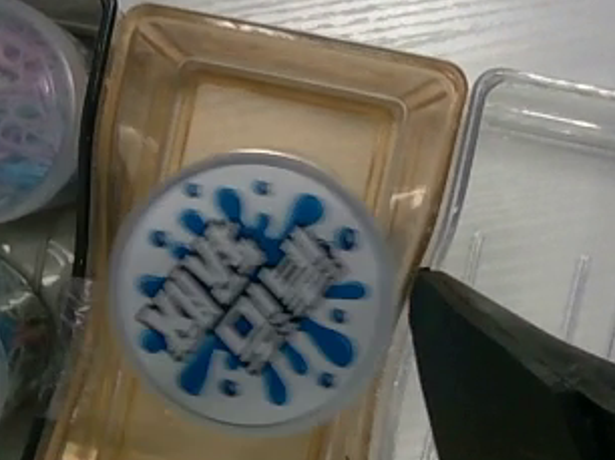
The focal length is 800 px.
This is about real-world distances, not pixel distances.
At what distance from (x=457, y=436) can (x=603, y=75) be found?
0.155 metres

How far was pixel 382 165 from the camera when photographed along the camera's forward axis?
0.182m

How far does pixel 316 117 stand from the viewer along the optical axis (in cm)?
18.3

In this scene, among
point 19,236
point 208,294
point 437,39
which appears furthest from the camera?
point 437,39

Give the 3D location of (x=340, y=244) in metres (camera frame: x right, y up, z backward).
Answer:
(0.007, -0.003, -0.173)

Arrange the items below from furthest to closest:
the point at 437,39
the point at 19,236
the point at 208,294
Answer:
1. the point at 437,39
2. the point at 19,236
3. the point at 208,294

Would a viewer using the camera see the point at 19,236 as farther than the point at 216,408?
Yes

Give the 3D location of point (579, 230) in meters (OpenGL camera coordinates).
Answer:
(0.081, 0.000, -0.250)

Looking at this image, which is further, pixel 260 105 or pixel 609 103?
pixel 609 103

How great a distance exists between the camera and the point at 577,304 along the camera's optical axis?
252 millimetres

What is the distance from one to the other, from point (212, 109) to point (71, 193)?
42 millimetres

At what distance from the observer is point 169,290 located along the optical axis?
0.173m

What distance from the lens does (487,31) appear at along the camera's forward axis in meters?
0.244

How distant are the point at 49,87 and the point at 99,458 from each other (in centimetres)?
10.5

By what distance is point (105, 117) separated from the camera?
0.180 meters

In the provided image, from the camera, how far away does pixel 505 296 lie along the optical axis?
9.90 inches

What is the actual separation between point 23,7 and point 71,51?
15 millimetres

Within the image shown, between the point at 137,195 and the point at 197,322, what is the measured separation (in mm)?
36

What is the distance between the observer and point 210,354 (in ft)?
0.572

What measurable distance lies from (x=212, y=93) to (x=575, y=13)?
12.4 cm

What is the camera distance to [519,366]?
10.2 cm

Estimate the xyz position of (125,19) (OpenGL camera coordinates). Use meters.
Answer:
(-0.043, 0.050, -0.181)

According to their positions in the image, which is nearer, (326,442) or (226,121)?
(226,121)
